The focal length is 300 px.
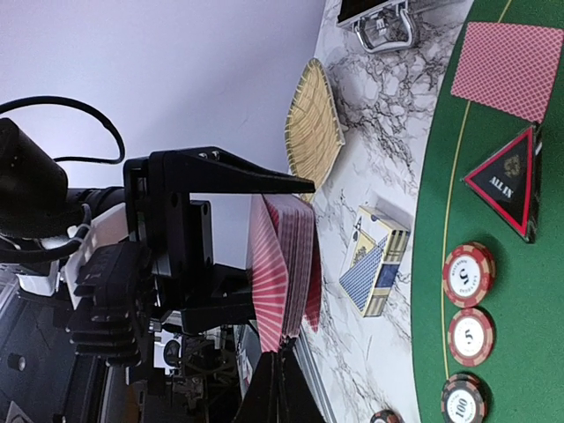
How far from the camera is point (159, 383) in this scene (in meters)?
3.026

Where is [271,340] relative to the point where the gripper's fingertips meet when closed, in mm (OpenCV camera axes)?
(-2, 8, 37)

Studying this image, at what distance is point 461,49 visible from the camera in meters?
0.184

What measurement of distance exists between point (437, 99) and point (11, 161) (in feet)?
0.987

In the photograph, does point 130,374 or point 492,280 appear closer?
point 492,280

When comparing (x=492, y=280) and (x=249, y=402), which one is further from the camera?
(x=492, y=280)

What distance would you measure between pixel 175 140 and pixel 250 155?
0.161m

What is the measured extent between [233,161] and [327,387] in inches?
12.48

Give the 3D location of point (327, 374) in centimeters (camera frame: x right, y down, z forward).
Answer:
(6.8, 21.4, 35.1)

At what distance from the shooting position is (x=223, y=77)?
54.4 centimetres

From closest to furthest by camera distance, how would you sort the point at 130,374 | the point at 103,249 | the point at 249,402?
the point at 249,402, the point at 103,249, the point at 130,374

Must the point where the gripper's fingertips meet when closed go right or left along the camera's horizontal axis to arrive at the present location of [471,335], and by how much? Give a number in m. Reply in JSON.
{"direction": "right", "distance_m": 0.127}

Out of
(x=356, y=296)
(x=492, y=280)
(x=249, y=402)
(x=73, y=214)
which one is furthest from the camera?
(x=356, y=296)

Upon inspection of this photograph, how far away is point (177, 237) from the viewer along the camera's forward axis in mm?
165

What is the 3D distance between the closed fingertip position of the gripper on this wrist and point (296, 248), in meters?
0.047

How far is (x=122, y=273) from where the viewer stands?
0.096m

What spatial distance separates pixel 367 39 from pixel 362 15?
0.108 ft

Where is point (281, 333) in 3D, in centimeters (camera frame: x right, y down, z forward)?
(0.3, 5.4, 12.4)

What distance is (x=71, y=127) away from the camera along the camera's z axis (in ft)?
1.690

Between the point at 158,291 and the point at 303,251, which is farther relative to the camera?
the point at 158,291

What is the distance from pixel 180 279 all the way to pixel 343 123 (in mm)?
304

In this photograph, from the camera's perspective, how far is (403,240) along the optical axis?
24.4 centimetres

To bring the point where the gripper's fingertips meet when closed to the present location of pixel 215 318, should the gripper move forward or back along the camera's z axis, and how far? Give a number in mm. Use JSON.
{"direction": "forward", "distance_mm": 76}

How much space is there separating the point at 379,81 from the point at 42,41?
0.617 meters

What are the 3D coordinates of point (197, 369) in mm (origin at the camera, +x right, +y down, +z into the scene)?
(-777, 1621, 2715)

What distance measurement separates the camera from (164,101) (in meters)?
0.542

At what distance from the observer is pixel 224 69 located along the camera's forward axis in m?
0.537
